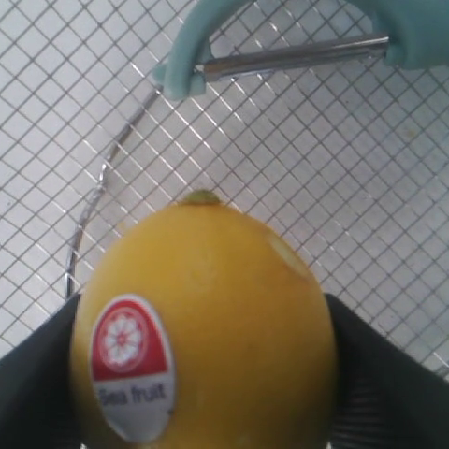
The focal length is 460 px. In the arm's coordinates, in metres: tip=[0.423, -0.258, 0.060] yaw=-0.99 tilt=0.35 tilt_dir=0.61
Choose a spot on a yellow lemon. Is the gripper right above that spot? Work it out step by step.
Yellow lemon: at (209, 319)
Where the gripper would land: (204, 326)
Offset right in the image ≈ 0.001 m
Offset up in the image ≈ 0.012 m
Image right, in the arm's axes = (cos(yaw), sin(yaw)) = (cos(-0.99), sin(-0.99)) = (0.549, -0.836)
Image up, in the arm's axes = (-sin(yaw), cos(yaw)) = (0.836, 0.549)
Move = offset right × image right + offset up × image up = 0.001 × (0.549, -0.836) + 0.012 × (0.836, 0.549) = (0.011, 0.006) m
New position = tip + move = (0.423, -0.258) + (0.011, 0.006) = (0.434, -0.252) m
Distance to move = √(0.011² + 0.006²) = 0.013 m
Lined up (within 0.02 m)? 0.013 < 0.02, so yes
